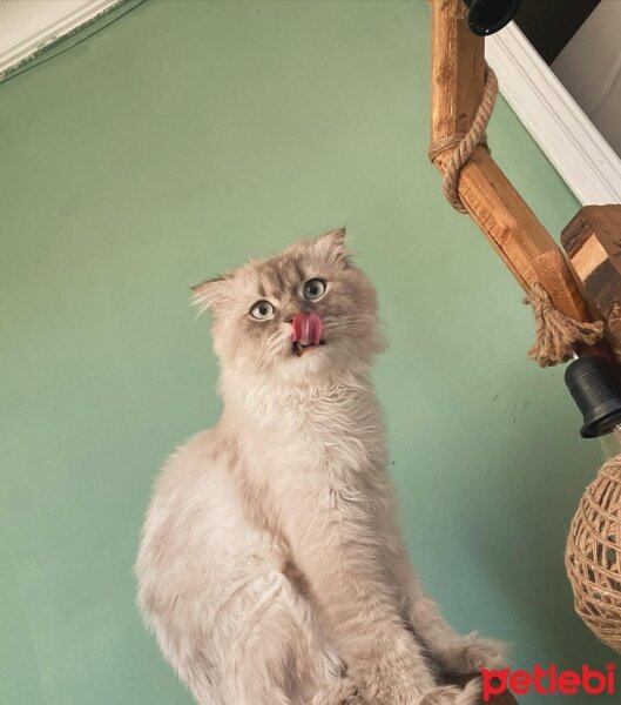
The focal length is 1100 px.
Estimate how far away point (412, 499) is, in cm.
88.9
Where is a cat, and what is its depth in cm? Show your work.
Location: (294, 511)
Edge pixels: (272, 257), (311, 702)
Size in pixels = √((311 - 272)² + (702 - 257)²) = 447 px
Physical size ≈ 32.0 cm
Depth = focal length × physical size / size in pixels = 1100 × 32.0 / 447 = 78.7 cm
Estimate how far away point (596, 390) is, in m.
0.69
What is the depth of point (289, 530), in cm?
77.0
